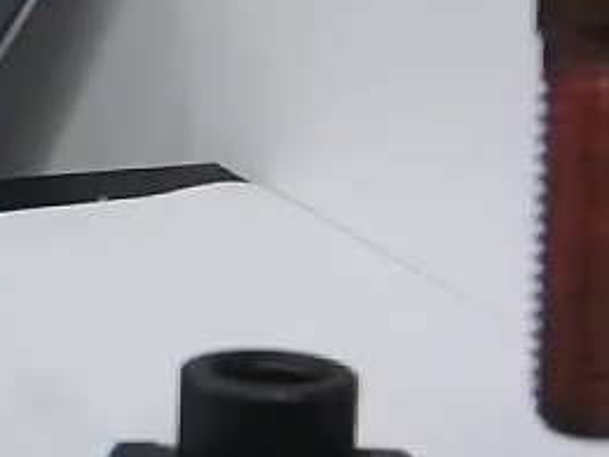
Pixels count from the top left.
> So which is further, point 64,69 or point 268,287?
Point 64,69 lies farther out.
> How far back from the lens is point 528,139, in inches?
It's roughly 29.0 in from the lens.
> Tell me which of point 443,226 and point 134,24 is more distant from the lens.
Point 134,24 is deeper.
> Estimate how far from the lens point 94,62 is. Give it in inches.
About 38.3 in.
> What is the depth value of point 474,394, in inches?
The depth is 25.1 in.
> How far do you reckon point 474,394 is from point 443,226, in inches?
They're about 6.7 in apart.
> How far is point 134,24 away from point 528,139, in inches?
Around 14.2 in.
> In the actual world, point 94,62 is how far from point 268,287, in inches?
I'd say 14.3 in.
